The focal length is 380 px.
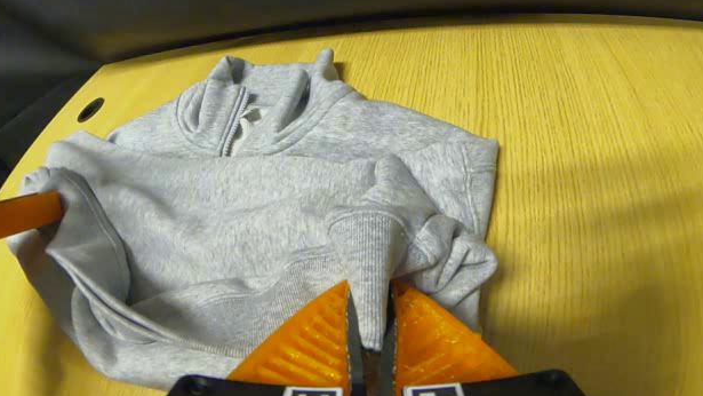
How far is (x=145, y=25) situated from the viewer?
37.3 cm

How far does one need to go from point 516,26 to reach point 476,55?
0.211ft

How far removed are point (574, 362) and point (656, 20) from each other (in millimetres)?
369

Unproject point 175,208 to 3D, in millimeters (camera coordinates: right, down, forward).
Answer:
(-120, 13, 232)

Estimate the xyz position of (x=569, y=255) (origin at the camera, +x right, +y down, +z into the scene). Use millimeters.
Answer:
(108, 38, 161)

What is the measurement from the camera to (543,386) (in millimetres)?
68

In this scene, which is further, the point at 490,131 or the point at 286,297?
the point at 490,131

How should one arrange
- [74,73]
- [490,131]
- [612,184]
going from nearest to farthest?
[612,184] → [490,131] → [74,73]

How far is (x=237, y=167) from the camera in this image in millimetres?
240

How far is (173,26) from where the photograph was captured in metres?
0.372

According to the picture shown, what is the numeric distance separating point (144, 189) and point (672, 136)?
0.375 metres

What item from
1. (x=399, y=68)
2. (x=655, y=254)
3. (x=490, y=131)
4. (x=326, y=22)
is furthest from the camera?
(x=326, y=22)

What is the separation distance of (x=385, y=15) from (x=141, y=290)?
0.341 m

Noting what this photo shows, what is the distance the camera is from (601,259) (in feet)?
0.507

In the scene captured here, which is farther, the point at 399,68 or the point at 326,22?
the point at 326,22

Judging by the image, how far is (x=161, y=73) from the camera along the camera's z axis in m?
0.406

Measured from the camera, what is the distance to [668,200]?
0.507ft

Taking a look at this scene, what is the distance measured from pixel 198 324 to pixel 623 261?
0.720 feet

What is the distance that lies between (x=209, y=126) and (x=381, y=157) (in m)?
0.154

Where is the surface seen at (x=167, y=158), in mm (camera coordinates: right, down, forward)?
(-147, -30, 266)

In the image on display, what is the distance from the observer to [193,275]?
0.199 meters

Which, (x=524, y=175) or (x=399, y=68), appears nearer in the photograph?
(x=524, y=175)

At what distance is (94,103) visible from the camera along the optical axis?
424mm
